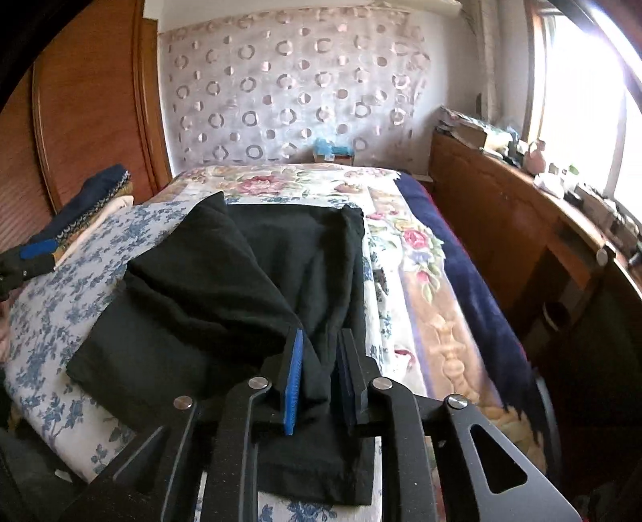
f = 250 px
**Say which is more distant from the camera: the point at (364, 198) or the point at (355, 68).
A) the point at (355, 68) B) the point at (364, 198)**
A

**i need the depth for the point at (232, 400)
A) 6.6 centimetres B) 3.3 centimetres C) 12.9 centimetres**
A

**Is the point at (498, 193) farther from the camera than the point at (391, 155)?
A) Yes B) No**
B

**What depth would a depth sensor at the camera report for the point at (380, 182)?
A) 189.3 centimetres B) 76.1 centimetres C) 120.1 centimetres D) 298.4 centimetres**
C

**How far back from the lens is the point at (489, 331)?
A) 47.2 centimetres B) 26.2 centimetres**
A

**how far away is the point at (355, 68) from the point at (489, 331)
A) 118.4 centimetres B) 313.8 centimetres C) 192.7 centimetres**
C

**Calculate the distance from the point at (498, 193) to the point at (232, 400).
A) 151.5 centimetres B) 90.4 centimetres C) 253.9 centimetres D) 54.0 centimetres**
A

